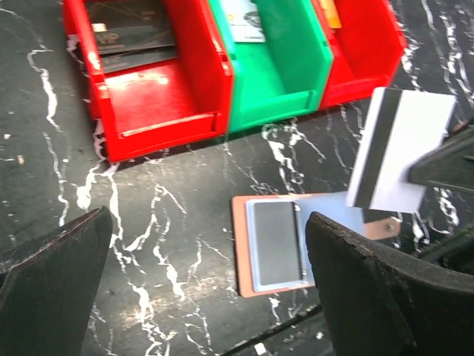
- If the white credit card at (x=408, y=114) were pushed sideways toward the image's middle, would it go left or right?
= left
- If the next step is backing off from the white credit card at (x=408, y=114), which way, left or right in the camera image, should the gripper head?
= left
